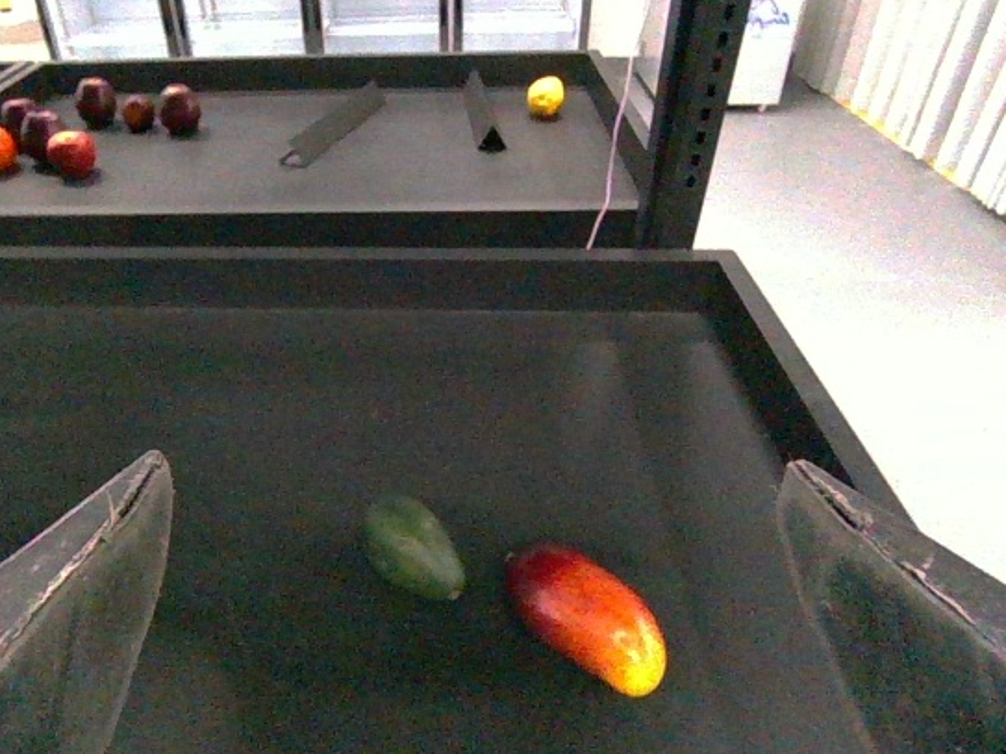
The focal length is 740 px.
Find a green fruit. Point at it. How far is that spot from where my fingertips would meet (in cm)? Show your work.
Where the fingertips would meet: pixel (471, 484), depth ≈ 10.0 cm
Green fruit: pixel (414, 549), depth ≈ 52.9 cm
Ahead = object depth - fingertip depth = 52.9 - 10.0 = 42.9 cm
Right of the fingertips ≈ -0.7 cm
Down from the fingertips ≈ 14.3 cm
Straight-line distance = √(ahead² + right² + down²) = √(42.9² + (-0.7)² + 14.3²) = 45.2 cm
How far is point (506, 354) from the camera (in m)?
0.789
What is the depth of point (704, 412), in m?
0.709
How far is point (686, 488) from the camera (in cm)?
62.7
